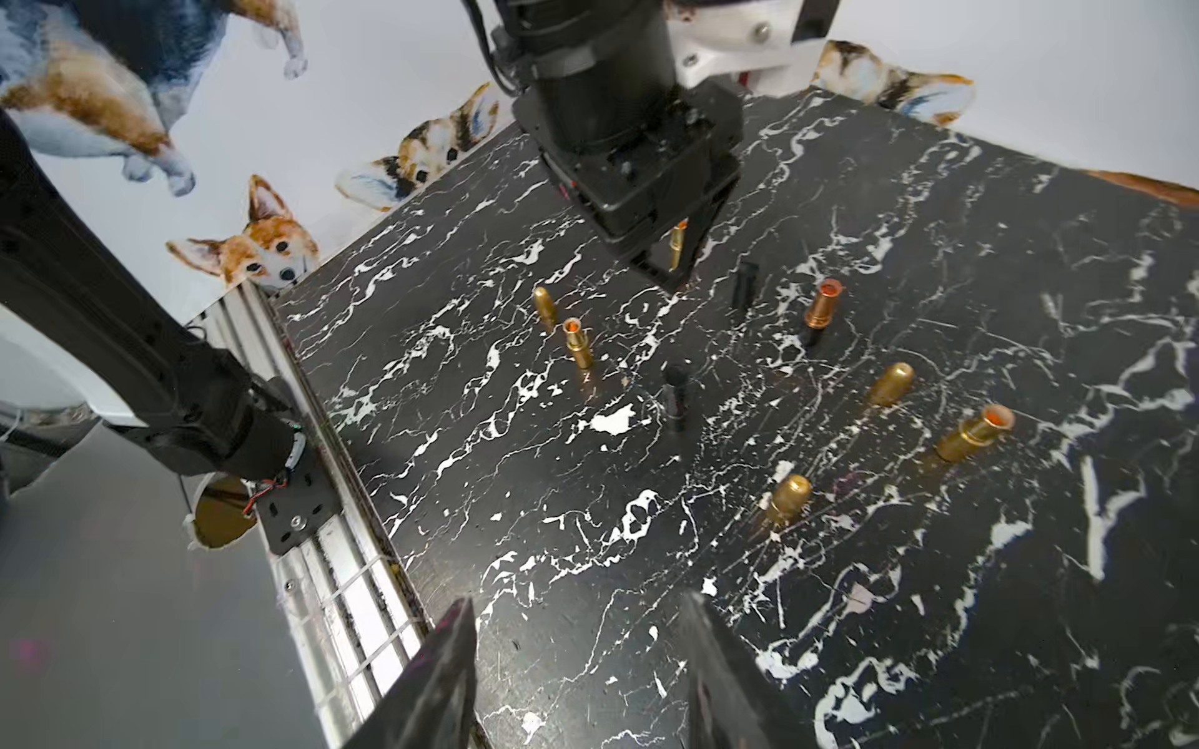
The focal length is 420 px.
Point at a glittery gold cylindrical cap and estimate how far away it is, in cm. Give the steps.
Position in the image: (893, 386)
Opposite edges: (874, 405), (910, 365)
Apparent span = sqrt((910 - 874)^2 + (405 - 365)^2) = 54 px
True span ≈ 4.2 cm
Distance from the camera = focal length * true span / apparent span = 420 * 4.2 / 54 = 32.7 cm
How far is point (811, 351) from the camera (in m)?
0.381
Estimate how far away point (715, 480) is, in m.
0.347
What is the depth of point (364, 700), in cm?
32.9
